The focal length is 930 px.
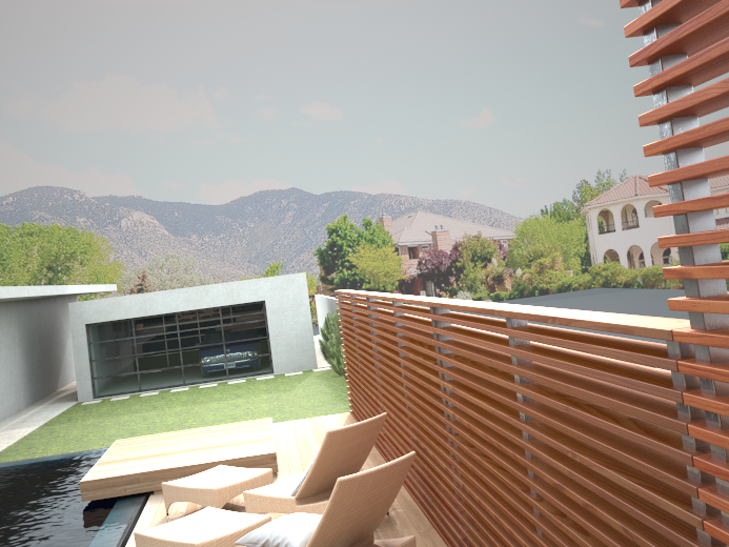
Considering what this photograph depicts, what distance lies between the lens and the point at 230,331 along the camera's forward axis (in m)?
27.1

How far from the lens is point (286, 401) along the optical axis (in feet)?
67.4

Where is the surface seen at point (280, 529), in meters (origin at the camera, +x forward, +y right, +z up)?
(6.13, -0.54, -1.63)

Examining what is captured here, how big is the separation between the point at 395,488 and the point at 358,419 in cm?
661

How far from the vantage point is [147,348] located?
87.9ft

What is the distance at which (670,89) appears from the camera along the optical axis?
2491 millimetres

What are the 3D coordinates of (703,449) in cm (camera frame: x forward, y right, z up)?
(267, 94, -48)

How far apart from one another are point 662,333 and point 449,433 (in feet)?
11.8

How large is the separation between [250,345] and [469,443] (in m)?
21.7

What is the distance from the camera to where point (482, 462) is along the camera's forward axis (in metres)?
5.26

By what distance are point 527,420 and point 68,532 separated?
5669 mm

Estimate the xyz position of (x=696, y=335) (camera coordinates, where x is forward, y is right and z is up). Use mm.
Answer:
(2464, 862, -157)

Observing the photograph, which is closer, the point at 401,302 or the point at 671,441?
the point at 671,441

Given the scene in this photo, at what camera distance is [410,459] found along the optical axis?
19.7 feet

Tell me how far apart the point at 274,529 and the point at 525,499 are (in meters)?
2.25

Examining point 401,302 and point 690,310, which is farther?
point 401,302

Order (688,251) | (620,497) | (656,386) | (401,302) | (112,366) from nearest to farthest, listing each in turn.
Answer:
(688,251)
(656,386)
(620,497)
(401,302)
(112,366)

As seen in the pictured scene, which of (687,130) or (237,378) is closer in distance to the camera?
(687,130)

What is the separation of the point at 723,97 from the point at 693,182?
13.5 inches

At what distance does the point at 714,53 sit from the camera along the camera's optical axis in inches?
84.3

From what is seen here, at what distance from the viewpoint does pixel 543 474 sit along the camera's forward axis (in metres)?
4.09

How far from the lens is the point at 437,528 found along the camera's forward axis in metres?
7.16

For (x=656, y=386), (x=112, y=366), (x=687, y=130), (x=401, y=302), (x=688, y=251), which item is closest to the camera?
(x=687, y=130)
